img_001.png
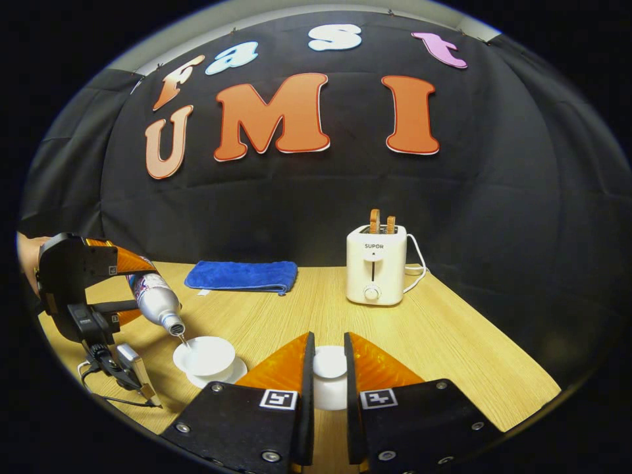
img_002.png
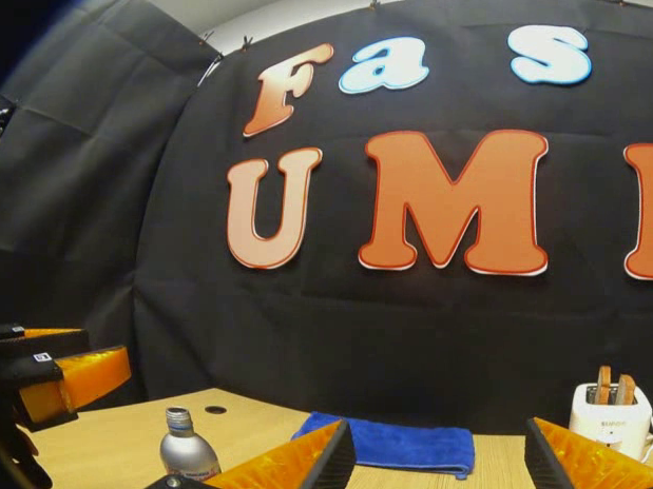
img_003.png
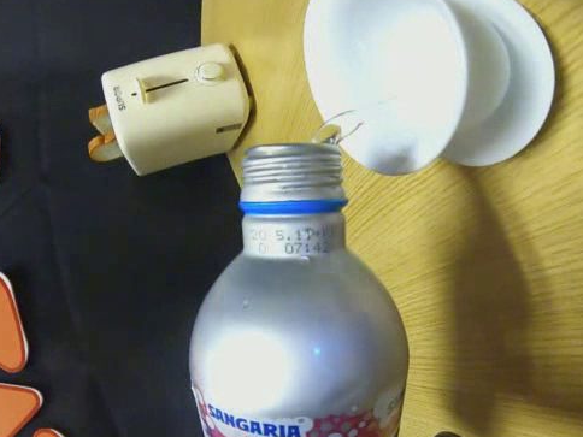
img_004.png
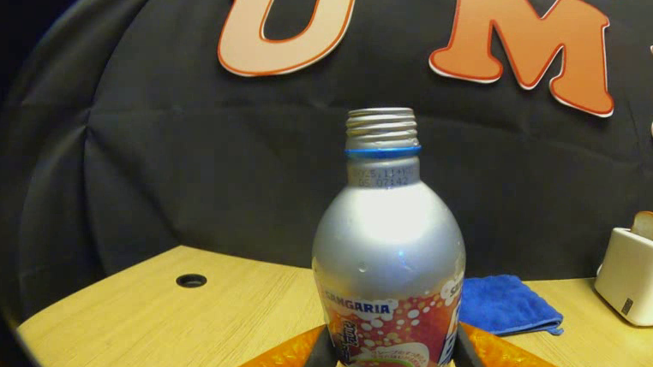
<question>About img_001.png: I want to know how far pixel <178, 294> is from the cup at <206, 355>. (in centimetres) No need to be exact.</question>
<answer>38 centimeters</answer>
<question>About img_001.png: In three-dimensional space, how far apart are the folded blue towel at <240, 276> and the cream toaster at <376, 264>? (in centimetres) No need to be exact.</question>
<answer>39 centimeters</answer>
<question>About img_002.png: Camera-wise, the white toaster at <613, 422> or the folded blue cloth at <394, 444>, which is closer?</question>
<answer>the white toaster</answer>
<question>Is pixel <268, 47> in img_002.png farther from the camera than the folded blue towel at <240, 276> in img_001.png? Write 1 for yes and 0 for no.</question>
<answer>1</answer>
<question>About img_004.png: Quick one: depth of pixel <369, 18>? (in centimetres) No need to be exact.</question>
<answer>35 centimeters</answer>
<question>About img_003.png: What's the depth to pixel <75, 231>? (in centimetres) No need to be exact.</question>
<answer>50 centimeters</answer>
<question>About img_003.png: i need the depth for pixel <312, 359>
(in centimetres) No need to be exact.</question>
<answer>8 centimeters</answer>
